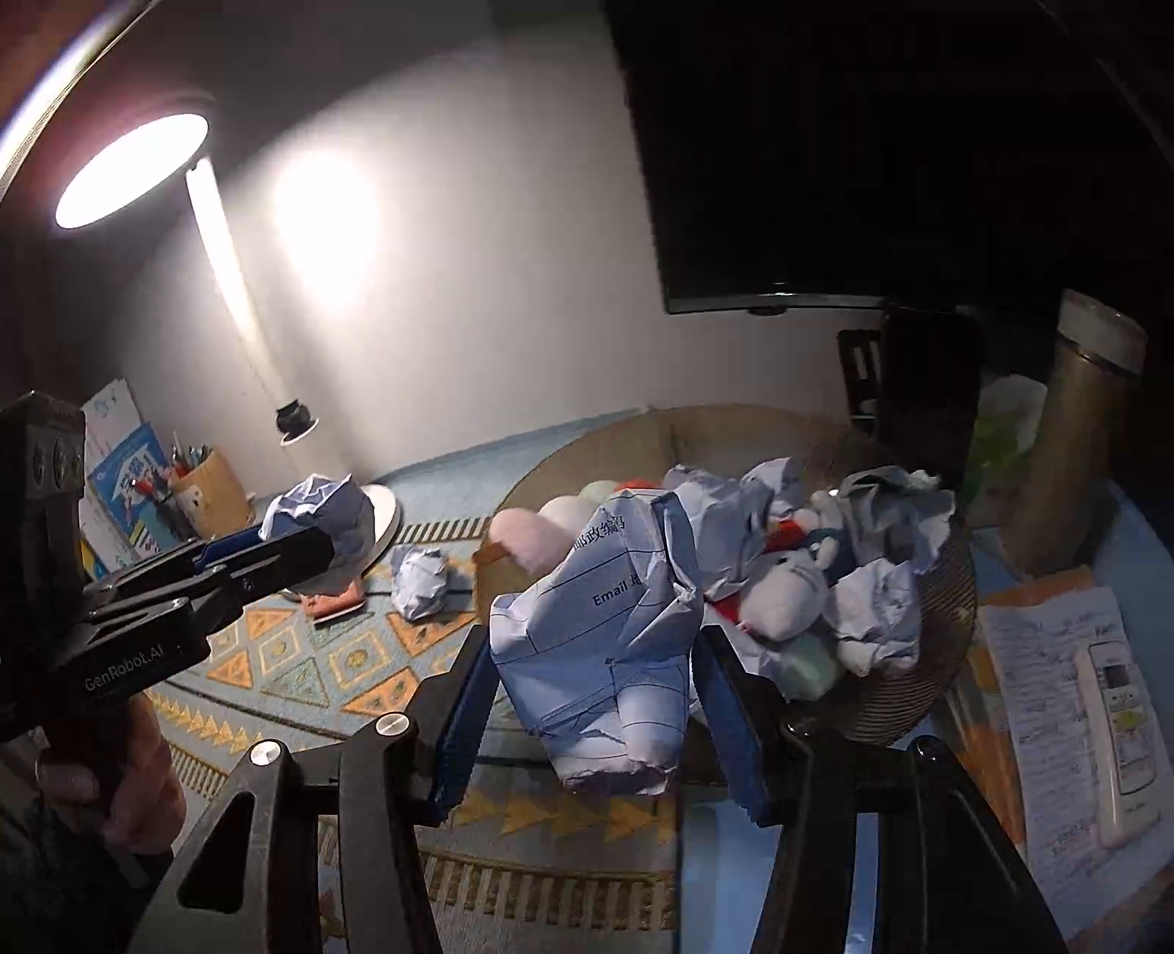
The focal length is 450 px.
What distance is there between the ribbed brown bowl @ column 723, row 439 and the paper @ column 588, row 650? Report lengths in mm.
263mm
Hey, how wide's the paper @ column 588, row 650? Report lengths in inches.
2.0in
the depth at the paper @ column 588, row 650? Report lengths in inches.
4.2in
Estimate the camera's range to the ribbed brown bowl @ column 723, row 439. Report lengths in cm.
33.2cm
